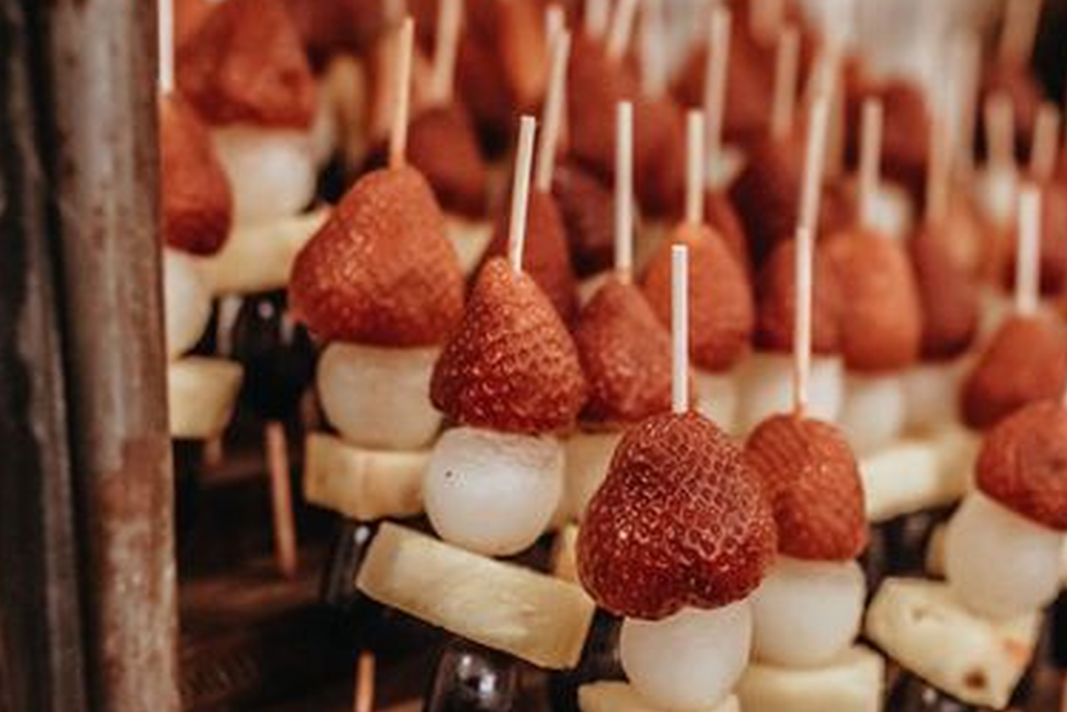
How much jaw opening does the red strawberry seen at (675,522) require (cm)? Round it.
Answer: 3
Is the breadth of the white mozzarella ball seen at (493,488) smaller than 1 centimetre? (Y/N)
Answer: N
How far back from the lens is the red strawberry seen at (675,522) (cm)? Round it.
Answer: 41
How long is the pineapple chunk seen at (476,596) physically (cm)? Round it.
Answer: 4
